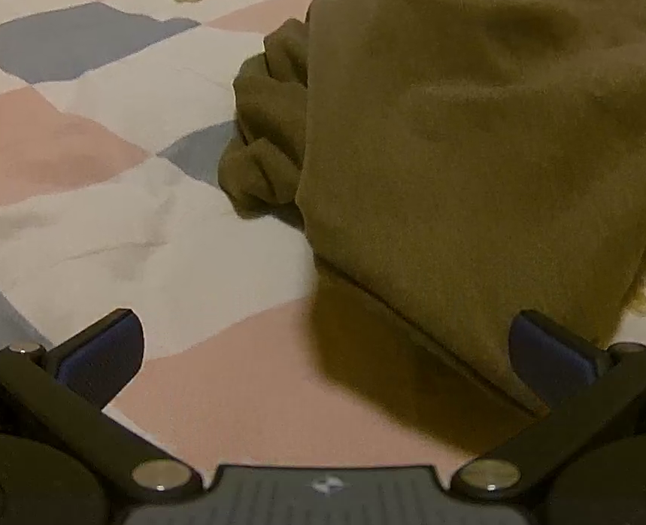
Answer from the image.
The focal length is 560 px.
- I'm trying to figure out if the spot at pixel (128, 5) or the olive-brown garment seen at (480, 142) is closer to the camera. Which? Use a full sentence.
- Comparing the spot at pixel (128, 5) with the olive-brown garment seen at (480, 142), the nearer to the camera is the olive-brown garment seen at (480, 142).
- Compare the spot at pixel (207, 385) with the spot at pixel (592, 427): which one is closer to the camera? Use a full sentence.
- Of the two, the spot at pixel (207, 385) and the spot at pixel (592, 427), the one nearest the camera is the spot at pixel (592, 427).
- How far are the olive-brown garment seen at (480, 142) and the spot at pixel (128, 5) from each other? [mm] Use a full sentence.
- The spot at pixel (128, 5) lies at a distance from the olive-brown garment seen at (480, 142) of about 340 millimeters.
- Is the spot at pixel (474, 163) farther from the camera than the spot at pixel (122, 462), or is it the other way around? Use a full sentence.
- Comparing the spot at pixel (122, 462) and the spot at pixel (474, 163), the more distant object is the spot at pixel (474, 163).
